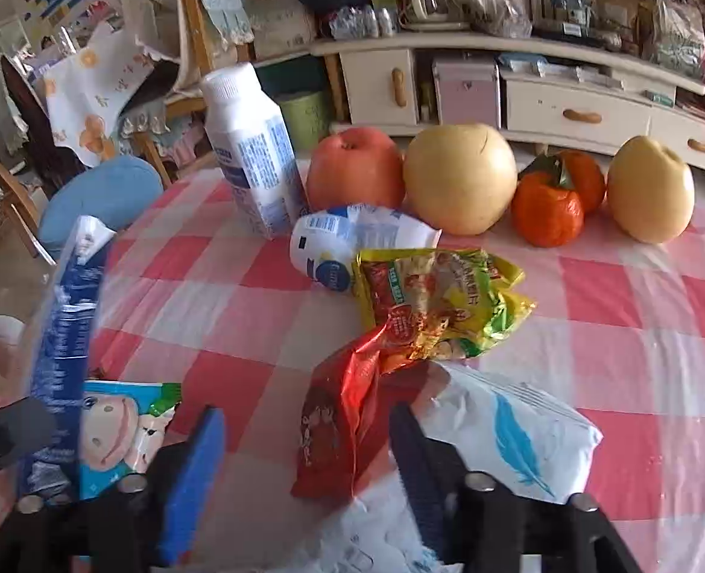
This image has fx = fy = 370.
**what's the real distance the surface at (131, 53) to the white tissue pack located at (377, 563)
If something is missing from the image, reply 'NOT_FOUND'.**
1445 mm

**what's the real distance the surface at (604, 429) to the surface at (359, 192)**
207 mm

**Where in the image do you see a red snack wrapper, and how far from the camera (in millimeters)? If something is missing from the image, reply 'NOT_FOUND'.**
(342, 423), 130 mm

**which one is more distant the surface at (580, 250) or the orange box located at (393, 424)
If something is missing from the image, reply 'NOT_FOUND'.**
NOT_FOUND

